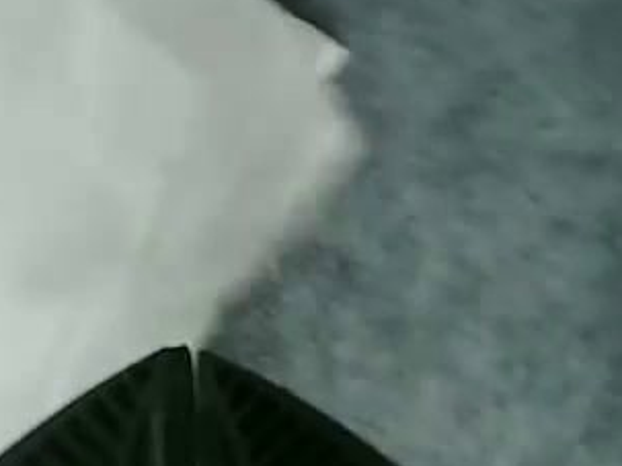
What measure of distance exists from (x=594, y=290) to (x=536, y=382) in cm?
2.3

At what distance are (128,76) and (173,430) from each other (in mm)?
53

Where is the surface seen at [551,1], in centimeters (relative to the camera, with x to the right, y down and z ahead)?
(3.2, -3.1, 12.9)

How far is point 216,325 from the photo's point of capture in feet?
0.54

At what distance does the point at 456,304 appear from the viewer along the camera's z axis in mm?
164

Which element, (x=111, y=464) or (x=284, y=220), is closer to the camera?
(x=111, y=464)

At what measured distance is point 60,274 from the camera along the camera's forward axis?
0.516ft

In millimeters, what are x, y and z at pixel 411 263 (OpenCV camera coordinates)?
(17, 5, 158)

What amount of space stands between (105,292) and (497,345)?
0.229ft

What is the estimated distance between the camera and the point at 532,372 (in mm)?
174

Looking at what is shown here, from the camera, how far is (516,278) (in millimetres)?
160

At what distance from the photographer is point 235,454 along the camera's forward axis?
11.0 cm

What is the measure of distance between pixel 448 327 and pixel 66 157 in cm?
7.2

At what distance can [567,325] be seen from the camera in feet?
0.55

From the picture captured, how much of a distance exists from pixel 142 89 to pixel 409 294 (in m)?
0.06

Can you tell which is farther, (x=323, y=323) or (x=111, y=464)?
(x=323, y=323)

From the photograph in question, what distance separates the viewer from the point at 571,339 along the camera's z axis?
0.17 metres

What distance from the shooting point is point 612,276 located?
160mm

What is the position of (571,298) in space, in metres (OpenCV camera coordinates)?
(0.044, 0.011, 0.163)

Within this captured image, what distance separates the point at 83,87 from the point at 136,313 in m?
0.04

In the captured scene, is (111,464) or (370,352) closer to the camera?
(111,464)
